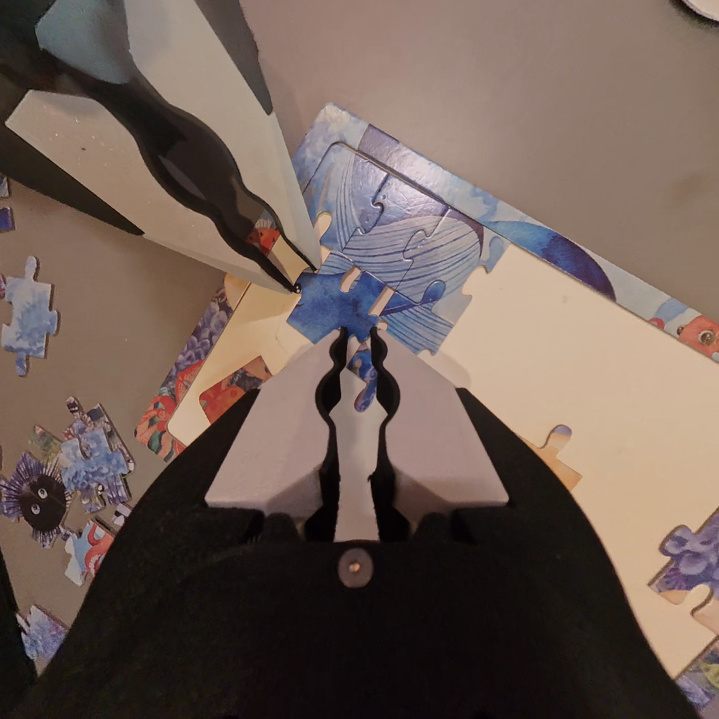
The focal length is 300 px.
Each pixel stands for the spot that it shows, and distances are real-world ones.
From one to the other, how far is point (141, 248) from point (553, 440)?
0.804 ft

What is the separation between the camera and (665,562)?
135 mm

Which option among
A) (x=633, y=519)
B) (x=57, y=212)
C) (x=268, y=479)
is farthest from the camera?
(x=57, y=212)

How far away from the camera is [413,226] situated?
15.0 cm

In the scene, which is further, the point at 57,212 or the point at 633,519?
the point at 57,212

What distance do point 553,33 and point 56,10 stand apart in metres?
0.187

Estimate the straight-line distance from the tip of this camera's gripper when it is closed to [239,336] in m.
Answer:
0.070

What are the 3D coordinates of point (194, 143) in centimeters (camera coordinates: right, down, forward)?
(-9.2, -12.1, 16.9)

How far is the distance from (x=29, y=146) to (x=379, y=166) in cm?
13.0

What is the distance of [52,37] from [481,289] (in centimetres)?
17.2

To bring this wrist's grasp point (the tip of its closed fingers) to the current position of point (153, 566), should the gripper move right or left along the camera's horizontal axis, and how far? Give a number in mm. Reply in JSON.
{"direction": "left", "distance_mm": 36}

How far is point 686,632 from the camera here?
0.442ft

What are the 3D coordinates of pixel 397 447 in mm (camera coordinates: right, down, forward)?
(9, 22, 75)

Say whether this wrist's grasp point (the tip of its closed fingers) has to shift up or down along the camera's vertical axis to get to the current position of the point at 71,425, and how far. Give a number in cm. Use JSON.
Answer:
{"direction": "down", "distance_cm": 5.7}

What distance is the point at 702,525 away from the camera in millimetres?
132

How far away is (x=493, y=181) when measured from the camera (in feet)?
0.470

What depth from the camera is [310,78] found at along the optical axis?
15.6 centimetres

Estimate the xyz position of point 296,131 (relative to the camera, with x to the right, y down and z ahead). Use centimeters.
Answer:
(-3.3, -12.0, 15.9)

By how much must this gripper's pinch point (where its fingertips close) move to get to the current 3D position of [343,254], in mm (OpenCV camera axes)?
(-9, -40, 5)

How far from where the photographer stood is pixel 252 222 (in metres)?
0.165

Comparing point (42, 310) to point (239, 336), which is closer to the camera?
point (239, 336)

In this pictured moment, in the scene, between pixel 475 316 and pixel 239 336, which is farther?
pixel 239 336

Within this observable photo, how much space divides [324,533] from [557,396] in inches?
5.40

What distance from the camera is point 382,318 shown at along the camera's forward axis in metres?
0.155

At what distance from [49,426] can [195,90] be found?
0.220 m

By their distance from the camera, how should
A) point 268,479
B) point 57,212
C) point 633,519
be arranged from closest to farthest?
point 268,479 < point 633,519 < point 57,212

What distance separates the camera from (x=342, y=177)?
0.510 ft
